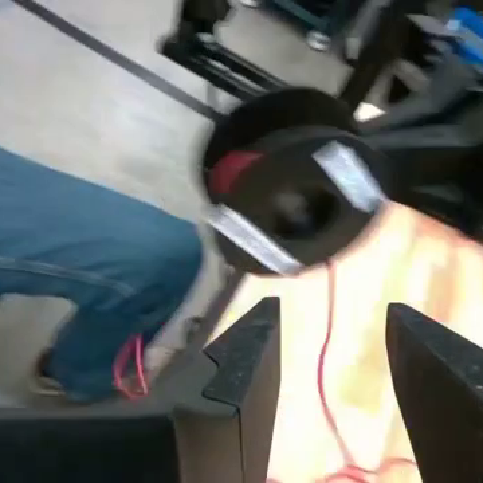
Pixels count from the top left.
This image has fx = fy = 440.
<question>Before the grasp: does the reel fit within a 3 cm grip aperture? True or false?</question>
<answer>False</answer>
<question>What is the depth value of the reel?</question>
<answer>Roughly 14.8 cm from the viewpoint.</answer>
